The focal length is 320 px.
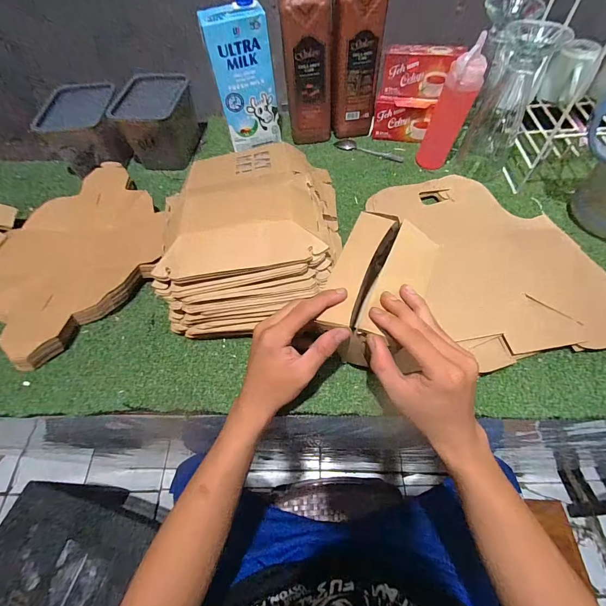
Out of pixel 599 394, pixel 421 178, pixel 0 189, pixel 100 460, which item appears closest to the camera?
pixel 599 394

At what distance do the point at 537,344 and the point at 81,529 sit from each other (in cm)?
107.2

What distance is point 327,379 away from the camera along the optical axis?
1.196 feet

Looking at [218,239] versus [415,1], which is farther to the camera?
[415,1]

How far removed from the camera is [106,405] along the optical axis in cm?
36.7

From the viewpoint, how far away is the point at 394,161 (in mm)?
566

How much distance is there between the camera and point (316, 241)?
1.135 feet

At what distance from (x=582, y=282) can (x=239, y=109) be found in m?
0.567

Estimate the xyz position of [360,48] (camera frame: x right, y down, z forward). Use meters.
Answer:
(0.090, -0.393, 0.495)

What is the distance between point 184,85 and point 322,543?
80.6 cm

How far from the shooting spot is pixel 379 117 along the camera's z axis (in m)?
0.570

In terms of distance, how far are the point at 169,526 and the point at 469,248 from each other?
47.3cm

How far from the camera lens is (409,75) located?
529mm

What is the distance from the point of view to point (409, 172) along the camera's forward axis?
550 millimetres

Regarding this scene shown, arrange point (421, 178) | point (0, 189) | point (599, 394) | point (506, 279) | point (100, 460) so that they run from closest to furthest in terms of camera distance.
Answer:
point (599, 394), point (506, 279), point (421, 178), point (0, 189), point (100, 460)

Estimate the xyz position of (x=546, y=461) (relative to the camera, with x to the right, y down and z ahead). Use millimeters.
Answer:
(887, 574, 1163)

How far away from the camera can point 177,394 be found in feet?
1.199

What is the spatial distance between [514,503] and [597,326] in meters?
0.234

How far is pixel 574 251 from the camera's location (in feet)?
1.372

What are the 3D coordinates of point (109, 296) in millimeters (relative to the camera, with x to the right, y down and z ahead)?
(-249, -8, 411)

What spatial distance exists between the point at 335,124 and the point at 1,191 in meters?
0.634

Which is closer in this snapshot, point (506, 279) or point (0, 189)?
point (506, 279)
